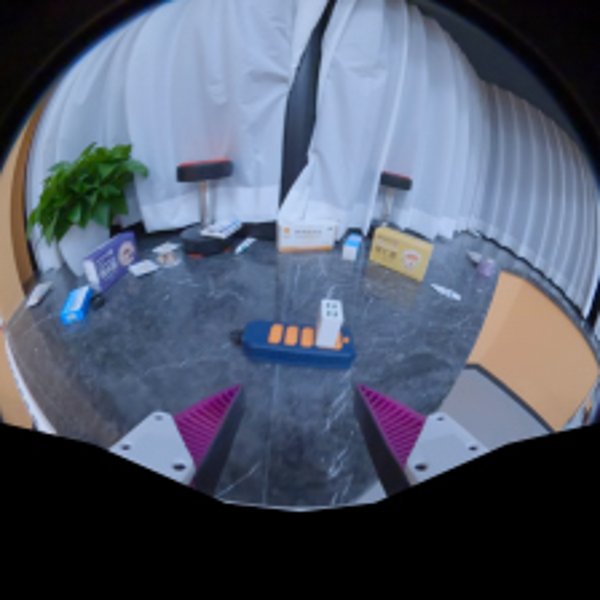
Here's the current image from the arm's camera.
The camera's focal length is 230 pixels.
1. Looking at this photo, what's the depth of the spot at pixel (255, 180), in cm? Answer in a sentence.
The spot at pixel (255, 180) appears at a camera distance of 61.4 cm.
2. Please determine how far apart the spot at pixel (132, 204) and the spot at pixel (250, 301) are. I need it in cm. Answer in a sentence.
The distance separating the spot at pixel (132, 204) and the spot at pixel (250, 301) is roughly 58.8 cm.
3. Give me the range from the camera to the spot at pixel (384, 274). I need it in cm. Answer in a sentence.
From the lens, the spot at pixel (384, 274) is about 61.0 cm away.
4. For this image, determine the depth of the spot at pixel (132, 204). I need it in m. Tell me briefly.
The spot at pixel (132, 204) sits 0.595 m from the camera.
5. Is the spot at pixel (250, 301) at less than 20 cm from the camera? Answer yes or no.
No.
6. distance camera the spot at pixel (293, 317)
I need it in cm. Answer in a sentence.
The range from the camera to the spot at pixel (293, 317) is 43.6 cm.
